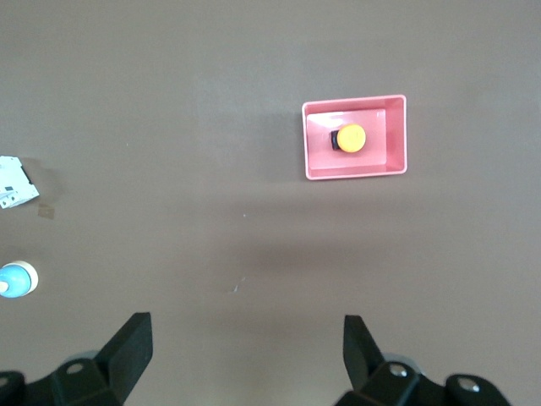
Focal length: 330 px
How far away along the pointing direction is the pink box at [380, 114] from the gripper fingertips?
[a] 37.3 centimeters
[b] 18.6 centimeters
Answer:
[a] 37.3 centimeters
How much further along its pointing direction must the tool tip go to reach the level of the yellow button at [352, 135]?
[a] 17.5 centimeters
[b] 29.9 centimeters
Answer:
[b] 29.9 centimeters
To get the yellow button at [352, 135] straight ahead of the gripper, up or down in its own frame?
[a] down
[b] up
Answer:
[b] up
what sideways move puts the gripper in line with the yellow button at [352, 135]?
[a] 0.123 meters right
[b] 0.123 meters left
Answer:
[a] 0.123 meters right
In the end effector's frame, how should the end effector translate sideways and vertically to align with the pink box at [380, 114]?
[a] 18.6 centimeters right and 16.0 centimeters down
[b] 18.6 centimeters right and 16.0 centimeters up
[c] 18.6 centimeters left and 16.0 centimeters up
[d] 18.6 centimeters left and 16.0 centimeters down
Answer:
[b] 18.6 centimeters right and 16.0 centimeters up
